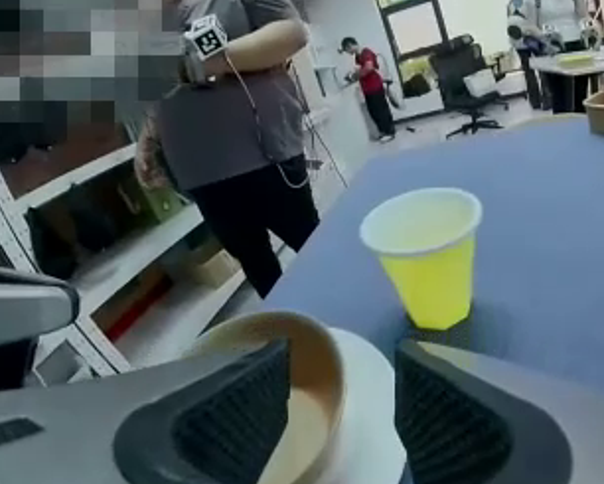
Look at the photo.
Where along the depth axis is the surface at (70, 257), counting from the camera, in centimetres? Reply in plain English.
The estimated depth of the surface at (70, 257) from the camera is 93.6 cm.

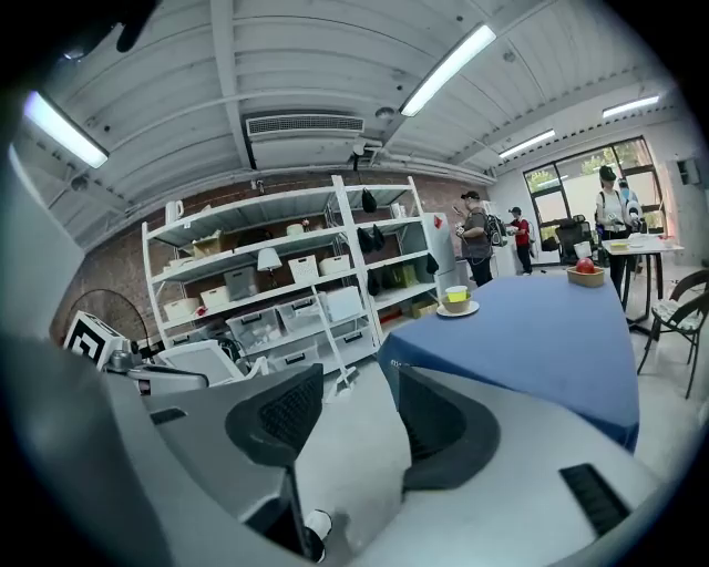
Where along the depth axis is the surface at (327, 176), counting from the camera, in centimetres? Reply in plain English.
The estimated depth of the surface at (327, 176) from the camera is 210.0 cm.

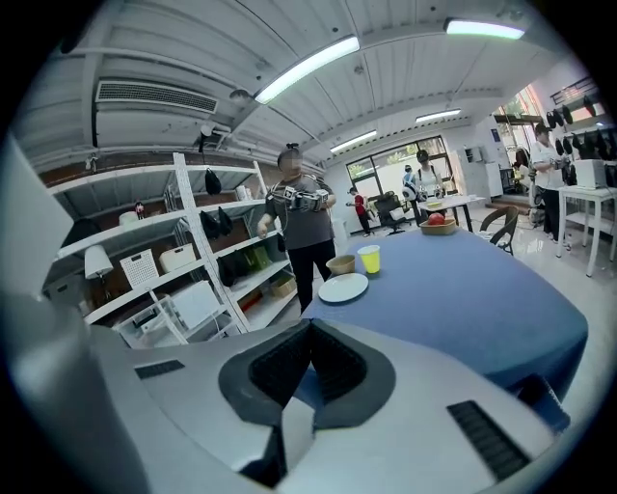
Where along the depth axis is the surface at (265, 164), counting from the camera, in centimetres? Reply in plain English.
The estimated depth of the surface at (265, 164) from the camera is 278.5 cm.

